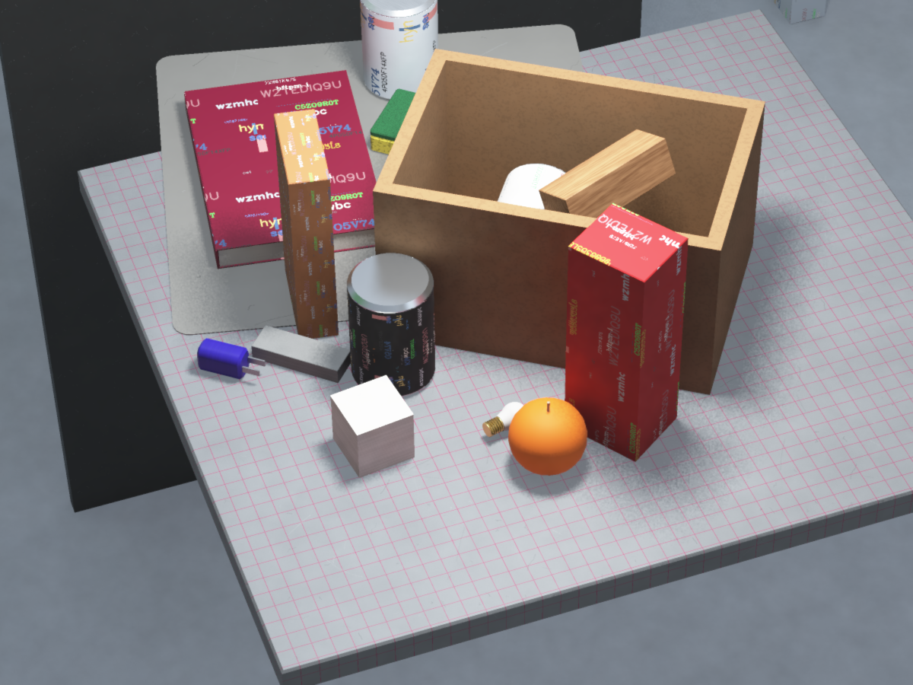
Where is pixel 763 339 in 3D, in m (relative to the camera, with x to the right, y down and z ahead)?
(0.273, -0.002, 2.474)

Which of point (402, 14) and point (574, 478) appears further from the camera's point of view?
point (402, 14)

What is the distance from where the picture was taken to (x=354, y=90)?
2.73 meters

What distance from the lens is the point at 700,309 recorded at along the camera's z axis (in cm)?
235.7

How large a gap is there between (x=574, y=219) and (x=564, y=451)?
0.20 metres

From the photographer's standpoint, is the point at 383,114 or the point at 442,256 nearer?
the point at 442,256

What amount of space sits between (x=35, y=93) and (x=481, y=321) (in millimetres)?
755

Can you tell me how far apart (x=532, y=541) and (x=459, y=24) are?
963 mm

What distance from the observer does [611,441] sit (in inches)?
93.34

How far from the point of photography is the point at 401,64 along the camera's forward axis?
2.68 m

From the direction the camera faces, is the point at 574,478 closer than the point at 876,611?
Yes

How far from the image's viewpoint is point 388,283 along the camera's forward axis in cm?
237.0

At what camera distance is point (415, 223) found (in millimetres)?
2375

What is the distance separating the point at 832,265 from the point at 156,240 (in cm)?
62.2

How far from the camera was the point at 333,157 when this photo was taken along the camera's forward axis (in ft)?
8.60

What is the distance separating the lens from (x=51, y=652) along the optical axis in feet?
10.71

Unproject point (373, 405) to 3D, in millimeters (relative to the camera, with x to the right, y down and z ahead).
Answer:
(-70, 53, 2347)
